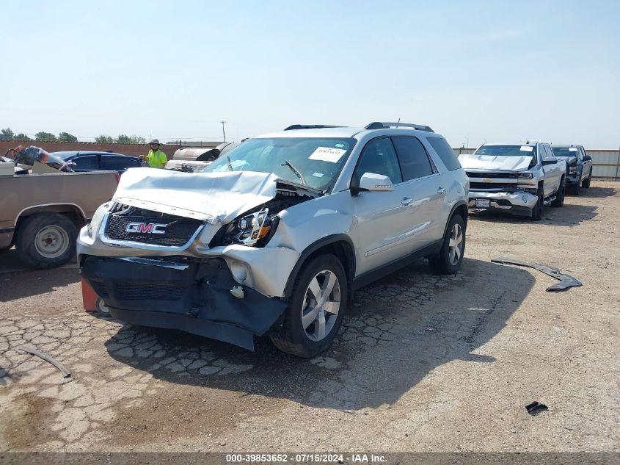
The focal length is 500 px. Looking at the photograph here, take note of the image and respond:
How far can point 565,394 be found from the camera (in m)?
3.57

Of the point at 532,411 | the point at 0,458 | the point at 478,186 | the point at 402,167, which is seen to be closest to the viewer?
the point at 0,458

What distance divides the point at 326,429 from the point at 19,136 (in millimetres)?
39807

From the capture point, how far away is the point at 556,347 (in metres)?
4.40

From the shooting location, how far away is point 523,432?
310cm

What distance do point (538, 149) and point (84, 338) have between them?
12426 millimetres

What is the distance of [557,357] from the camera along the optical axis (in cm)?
420

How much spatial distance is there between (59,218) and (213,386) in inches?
175

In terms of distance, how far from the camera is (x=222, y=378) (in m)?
3.70

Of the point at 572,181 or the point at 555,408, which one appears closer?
the point at 555,408

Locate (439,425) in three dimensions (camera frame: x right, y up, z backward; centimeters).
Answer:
(82, -121, -318)

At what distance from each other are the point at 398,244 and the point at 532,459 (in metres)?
2.67

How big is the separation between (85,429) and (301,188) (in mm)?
2273

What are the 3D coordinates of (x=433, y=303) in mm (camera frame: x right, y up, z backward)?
(1352, -781, -5535)

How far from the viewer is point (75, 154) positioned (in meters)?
10.8

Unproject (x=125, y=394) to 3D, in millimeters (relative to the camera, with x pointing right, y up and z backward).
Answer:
(-1264, -1113, -3463)

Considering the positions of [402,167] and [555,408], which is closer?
[555,408]

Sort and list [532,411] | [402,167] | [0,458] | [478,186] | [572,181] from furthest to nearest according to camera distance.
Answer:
1. [572,181]
2. [478,186]
3. [402,167]
4. [532,411]
5. [0,458]

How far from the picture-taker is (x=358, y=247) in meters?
4.50

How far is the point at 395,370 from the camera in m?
3.91

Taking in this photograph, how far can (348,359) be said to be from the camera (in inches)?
160

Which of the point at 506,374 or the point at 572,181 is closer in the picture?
the point at 506,374

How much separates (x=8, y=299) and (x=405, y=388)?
4.41 meters
